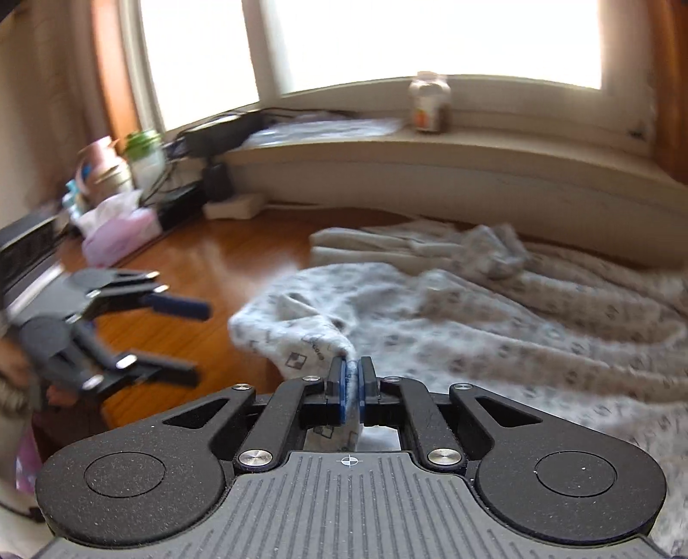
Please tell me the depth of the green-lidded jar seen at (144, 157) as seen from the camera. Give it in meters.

Looks like 0.558 m.

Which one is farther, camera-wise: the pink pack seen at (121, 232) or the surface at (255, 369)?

The pink pack seen at (121, 232) lies farther out.

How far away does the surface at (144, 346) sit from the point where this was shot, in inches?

Somewhere near 11.2 in.

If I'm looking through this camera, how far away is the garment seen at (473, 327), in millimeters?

Depth: 234 mm.

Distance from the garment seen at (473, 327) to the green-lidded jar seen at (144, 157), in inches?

Straight line: 28.4 in.

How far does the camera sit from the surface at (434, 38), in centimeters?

Maybe 37.1 cm.

